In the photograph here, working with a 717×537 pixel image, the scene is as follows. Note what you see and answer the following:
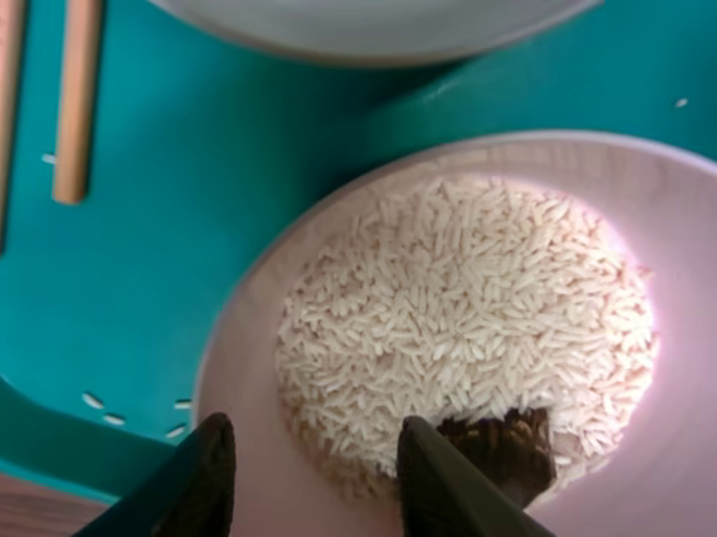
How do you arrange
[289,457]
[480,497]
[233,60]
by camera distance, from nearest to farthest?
[480,497] < [233,60] < [289,457]

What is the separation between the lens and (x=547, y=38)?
11.1cm

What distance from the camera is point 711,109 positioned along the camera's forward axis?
0.117 m

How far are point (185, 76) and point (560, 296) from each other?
105 millimetres

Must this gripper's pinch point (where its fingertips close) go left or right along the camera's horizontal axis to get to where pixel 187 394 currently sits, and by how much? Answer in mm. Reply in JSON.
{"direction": "left", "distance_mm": 42}

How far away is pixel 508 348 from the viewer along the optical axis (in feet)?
0.416

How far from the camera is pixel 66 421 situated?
0.462 ft

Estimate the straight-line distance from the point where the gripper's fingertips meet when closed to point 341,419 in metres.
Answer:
0.038

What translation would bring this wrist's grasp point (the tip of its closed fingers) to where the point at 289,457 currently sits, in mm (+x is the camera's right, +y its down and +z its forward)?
(-10, 17, 37)

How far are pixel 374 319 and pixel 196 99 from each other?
0.229ft

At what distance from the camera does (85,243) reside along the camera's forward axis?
0.407 feet

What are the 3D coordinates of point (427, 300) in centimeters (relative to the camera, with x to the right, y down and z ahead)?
(1.7, 0.8, 12.4)

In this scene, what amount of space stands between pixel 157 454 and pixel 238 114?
105 millimetres

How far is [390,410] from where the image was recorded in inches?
5.13

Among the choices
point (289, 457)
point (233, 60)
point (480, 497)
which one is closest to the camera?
point (480, 497)

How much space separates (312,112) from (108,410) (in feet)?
0.352

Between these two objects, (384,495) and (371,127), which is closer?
(371,127)

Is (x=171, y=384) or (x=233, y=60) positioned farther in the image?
(x=171, y=384)

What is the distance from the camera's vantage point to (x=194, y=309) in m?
0.131

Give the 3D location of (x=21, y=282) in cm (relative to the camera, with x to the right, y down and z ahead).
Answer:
(-9.5, 0.4, 12.7)

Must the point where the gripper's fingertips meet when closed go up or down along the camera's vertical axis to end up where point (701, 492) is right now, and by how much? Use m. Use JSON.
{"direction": "down", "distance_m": 0.020}

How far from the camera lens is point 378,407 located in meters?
0.130

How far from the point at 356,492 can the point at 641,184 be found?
0.106m

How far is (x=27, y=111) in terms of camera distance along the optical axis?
112 millimetres

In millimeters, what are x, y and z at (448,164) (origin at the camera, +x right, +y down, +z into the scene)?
(20, -24, 114)

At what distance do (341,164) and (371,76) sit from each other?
0.070 ft

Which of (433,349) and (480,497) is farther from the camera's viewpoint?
(433,349)
